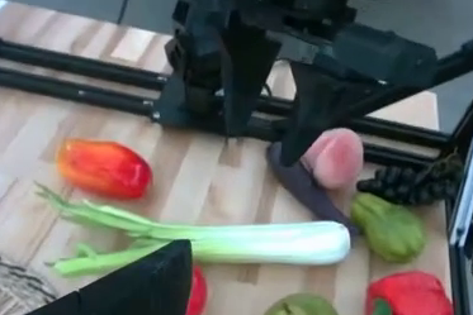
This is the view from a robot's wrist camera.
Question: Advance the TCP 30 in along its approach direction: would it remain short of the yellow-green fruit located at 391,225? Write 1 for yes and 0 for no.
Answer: 0

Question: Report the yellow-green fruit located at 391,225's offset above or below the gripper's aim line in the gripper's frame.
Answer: 5.9 in down

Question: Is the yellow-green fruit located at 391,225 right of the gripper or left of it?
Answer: right

